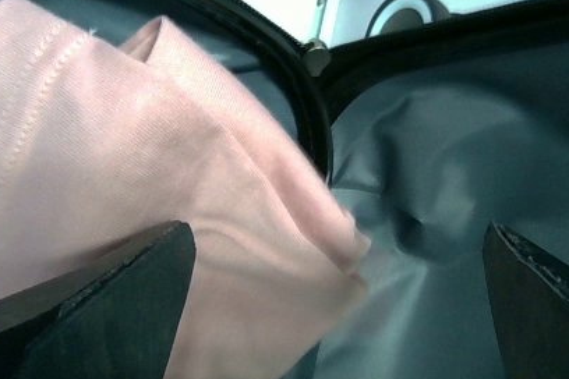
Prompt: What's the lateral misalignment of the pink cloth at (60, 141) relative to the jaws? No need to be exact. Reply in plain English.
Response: 6 centimetres to the left, approximately.

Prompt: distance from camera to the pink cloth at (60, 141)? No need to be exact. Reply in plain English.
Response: I'd estimate 13 centimetres.

